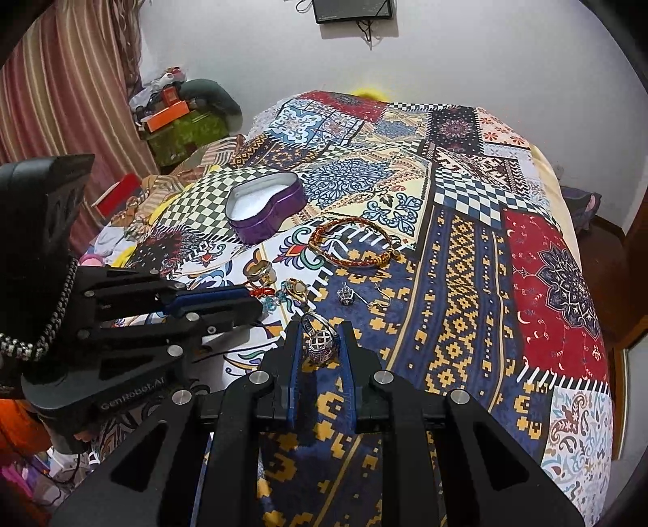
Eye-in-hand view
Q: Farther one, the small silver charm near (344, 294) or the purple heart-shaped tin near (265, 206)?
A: purple heart-shaped tin
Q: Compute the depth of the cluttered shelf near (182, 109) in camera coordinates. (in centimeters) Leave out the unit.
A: 115.2
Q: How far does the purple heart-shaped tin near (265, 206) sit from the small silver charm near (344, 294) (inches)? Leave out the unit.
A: 5.8
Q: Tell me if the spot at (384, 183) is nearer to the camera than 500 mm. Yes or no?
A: Yes
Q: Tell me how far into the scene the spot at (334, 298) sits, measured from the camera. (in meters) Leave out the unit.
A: 0.163
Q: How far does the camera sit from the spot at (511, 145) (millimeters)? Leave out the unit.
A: 400
